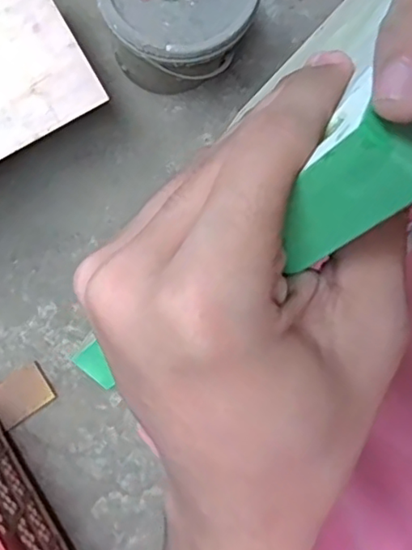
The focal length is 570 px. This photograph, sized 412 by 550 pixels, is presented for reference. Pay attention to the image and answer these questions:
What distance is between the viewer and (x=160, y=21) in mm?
994

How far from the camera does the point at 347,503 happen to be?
263 mm

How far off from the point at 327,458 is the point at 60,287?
1.257 metres

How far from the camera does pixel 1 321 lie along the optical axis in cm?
134.9

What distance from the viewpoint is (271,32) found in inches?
55.58

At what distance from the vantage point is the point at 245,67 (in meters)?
1.401

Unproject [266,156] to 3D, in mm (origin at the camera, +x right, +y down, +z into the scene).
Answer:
(13, -27, 127)

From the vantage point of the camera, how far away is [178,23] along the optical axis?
1005mm

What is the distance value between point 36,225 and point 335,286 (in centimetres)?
125.6

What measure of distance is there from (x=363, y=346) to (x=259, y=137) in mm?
57

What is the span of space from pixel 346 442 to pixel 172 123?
4.292ft

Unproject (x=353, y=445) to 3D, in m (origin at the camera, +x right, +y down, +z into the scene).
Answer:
(0.033, 0.037, 0.152)

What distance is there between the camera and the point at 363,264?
0.519 feet

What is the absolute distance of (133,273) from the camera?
0.437 feet

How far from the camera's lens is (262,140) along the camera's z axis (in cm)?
12.9

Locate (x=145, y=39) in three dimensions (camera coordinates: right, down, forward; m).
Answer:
(-0.108, -0.431, 0.986)
